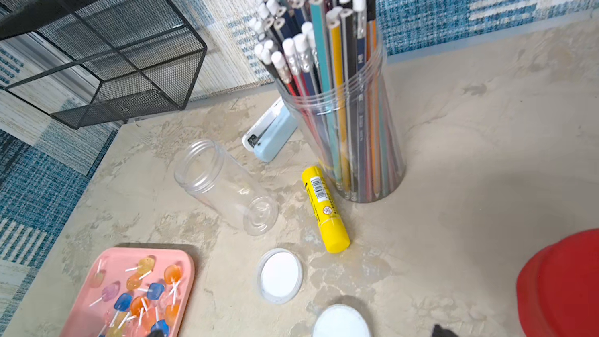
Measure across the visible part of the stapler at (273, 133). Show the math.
Real size ≈ 5.4 cm
Edges: (258, 119), (285, 143)
Size in pixels = sqrt((285 - 258)^2 + (143 - 119)^2) = 36 px
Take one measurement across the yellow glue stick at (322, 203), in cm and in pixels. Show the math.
Real size ≈ 10.0 cm
Edges: (309, 167), (341, 252)
Size in pixels = sqrt((341 - 309)^2 + (252 - 167)^2) = 91 px
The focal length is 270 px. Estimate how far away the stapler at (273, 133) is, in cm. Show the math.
Distance from the camera = focal length * real size / size in pixels = 270 * 5.4 / 36 = 40.5 cm
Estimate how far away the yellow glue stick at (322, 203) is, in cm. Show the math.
Distance from the camera = focal length * real size / size in pixels = 270 * 10.0 / 91 = 29.7 cm
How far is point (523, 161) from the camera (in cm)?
25.1
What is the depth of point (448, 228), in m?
0.25
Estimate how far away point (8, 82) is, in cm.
54.2
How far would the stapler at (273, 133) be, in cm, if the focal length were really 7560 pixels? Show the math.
Distance from the camera = focal length * real size / size in pixels = 7560 * 5.4 / 36 = 1134.0 cm
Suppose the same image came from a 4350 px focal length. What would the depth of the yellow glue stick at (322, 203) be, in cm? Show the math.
Distance from the camera = focal length * real size / size in pixels = 4350 * 10.0 / 91 = 478.0 cm
